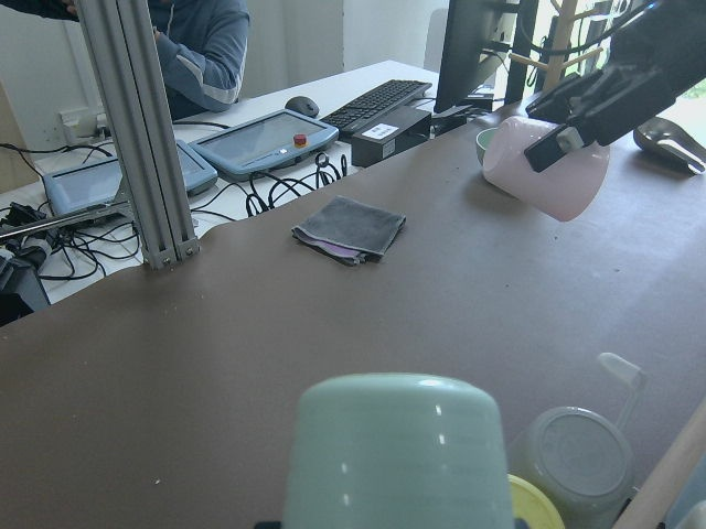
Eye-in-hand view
Query: In this picture, how far from the camera is pixel [692, 21]?
Result: 0.355 m.
Query: In this picture, how far from the camera is pixel [468, 254]?
Result: 0.699 m.
Query: In this picture, how far from the camera is pixel [20, 266]?
Result: 0.663 m.
Query: In this picture, how far from the camera is pixel [168, 166]?
Result: 0.606 m.
Query: In this picture, how far from the camera is pixel [87, 371]?
Result: 0.525 m.
